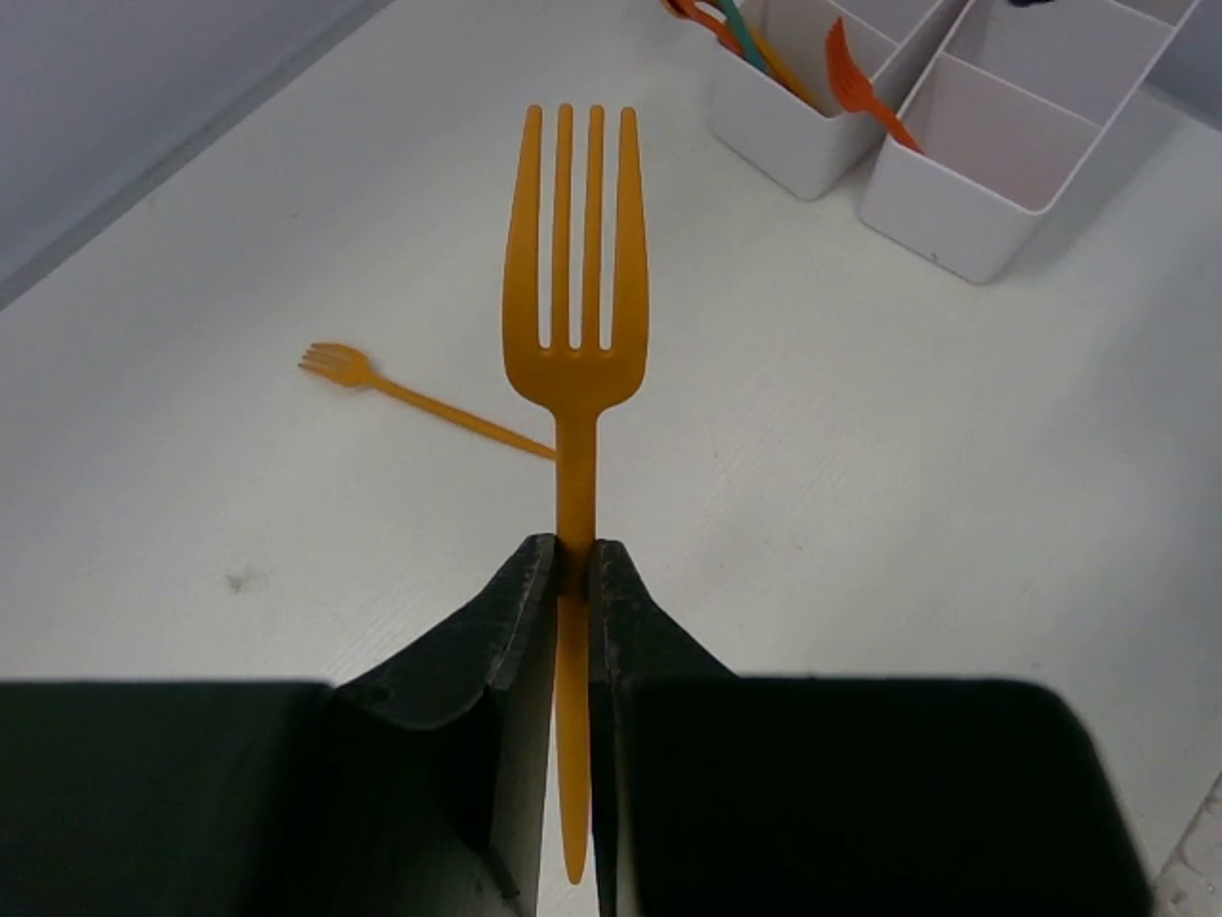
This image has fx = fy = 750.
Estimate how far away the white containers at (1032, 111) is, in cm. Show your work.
True size ≈ 9.6 cm
Edge pixels: (939, 47), (1090, 151)
Size in the image = sqrt((1090 - 939)^2 + (151 - 47)^2) = 183 px
Depth = focal length * true size / size in the image = 750 * 9.6 / 183 = 39.3 cm
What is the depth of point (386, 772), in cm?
4.6
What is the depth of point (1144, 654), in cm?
37.6
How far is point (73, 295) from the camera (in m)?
0.47
